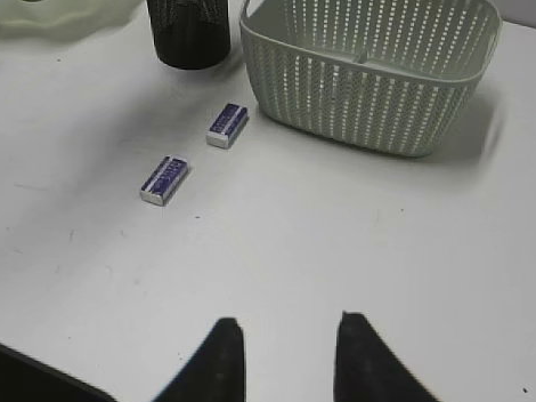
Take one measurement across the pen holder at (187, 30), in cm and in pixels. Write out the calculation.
Actual size ≈ 7.4 cm
Edge pixels: (152, 31), (228, 26)
Size in pixels = √((228 − 152)² + (31 − 26)²) = 76 px
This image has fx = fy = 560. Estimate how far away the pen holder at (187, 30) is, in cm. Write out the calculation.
Distance = focal length × actual size / size in pixels = 560 × 7.4 / 76 = 54.5 cm
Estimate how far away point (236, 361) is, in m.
0.100
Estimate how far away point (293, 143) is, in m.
0.498
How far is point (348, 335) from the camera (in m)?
0.107
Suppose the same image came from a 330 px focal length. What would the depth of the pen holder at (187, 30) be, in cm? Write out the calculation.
Distance = focal length × actual size / size in pixels = 330 × 7.4 / 76 = 32.1 cm
